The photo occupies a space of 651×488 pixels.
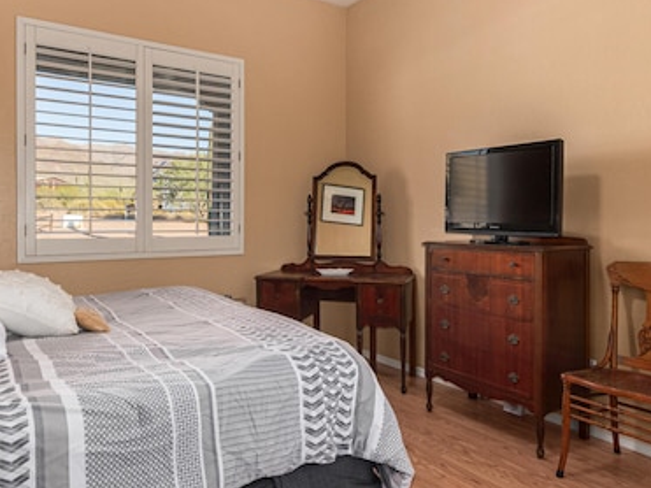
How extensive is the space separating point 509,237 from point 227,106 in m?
2.32

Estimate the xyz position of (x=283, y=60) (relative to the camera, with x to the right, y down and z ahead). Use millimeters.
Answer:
(-351, -1525, 4402)

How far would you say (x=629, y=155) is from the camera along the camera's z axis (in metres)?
2.79

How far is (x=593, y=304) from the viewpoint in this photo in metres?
2.99

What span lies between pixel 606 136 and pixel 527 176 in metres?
0.48

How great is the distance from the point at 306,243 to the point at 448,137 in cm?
146

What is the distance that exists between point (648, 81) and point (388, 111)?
6.57 ft

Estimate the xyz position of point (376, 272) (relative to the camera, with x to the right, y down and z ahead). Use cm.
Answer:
(39, 22, 418)

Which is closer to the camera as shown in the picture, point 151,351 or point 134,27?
point 151,351

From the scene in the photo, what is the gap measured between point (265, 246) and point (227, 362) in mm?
2717

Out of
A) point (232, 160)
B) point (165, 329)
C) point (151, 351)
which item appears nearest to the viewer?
point (151, 351)

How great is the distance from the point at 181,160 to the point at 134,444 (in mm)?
2791

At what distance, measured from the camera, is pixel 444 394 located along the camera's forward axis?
368cm

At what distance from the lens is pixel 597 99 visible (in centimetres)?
292

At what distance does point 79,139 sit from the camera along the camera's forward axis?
11.4ft

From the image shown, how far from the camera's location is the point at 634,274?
8.67 feet

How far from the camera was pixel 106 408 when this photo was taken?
1.39 meters

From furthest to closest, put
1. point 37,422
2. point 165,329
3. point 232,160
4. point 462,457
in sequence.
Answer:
point 232,160 → point 462,457 → point 165,329 → point 37,422

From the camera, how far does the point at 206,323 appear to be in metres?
2.18

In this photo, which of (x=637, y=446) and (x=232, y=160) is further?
(x=232, y=160)

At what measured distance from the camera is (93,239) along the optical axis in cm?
359

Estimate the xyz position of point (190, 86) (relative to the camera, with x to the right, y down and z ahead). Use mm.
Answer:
(-1002, -1168, 3935)

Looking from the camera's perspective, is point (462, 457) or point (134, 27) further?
point (134, 27)
